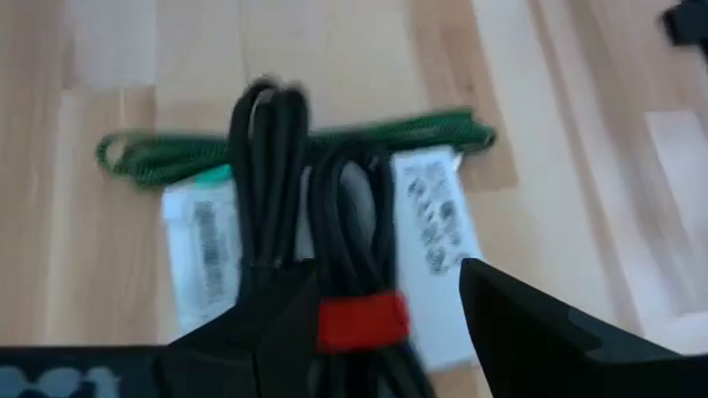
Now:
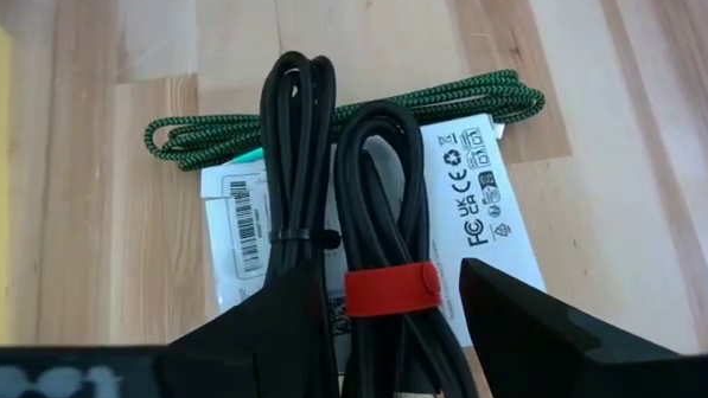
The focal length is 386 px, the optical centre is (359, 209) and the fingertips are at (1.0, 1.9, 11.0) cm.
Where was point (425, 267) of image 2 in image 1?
[396, 297]
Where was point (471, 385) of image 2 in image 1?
out of view
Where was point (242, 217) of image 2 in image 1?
[206, 239]
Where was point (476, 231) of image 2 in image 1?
[438, 259]
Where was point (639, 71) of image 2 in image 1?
[573, 111]
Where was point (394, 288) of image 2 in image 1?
[366, 317]
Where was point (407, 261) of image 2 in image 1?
[379, 291]
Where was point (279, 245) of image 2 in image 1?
[250, 273]
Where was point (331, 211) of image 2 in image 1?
[303, 241]
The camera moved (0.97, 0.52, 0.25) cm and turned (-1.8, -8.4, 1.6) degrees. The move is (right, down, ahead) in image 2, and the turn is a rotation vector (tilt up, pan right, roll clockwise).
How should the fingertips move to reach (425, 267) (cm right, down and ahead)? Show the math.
Same point in image 1: (396, 297)
Lens distortion: small
Corrected for the turn = (396, 297) rotated by (1.8, 8.4, -1.6) degrees = (456, 285)
Disparity in x = 456 - 425 = 31 px
Pixels from centre = 456 - 359 = 97 px
Depth = (focal length · move right - pixels from centre · move ahead) / disparity = (386 · 0.97 - 97 · 0.25) / 31 = (374.42 - 24.25) / 31 = 350.17 / 31 = 11.3 cm
Right of the camera = (x - centre x) · depth / focal length = (425 - 359) · 11.3 / 386 = 1.9 cm
Down from the camera = (y - centre y) · depth / focal length = (267 - 209) · 11.3 / 386 = 1.7 cm
From the fingertips = (right, down, depth) - fingertips = (1.9, 1.7, 11.3) - (1.0, 1.9, 11.0) = (0.9, -0.2, 0.3) cm
Between the fingers? yes
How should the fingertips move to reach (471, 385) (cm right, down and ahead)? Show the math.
Same point in image 1: out of view, so can't triangulate
Depth ≈ 11.3 cm
Right of the camera = (x - centre x) · depth / focal length = (471 - 359) · 11.3 / 386 = 3.3 cm
Down from the camera = (y - centre y) · depth / focal length = (385 - 209) · 11.3 / 386 = 5.2 cm
From the fingertips = (right, down, depth) - fingertips = (3.3, 5.2, 11.3) - (1.0, 1.9, 11.0) = (2.3, 3.3, 0.3) cm
Between the fingers? no
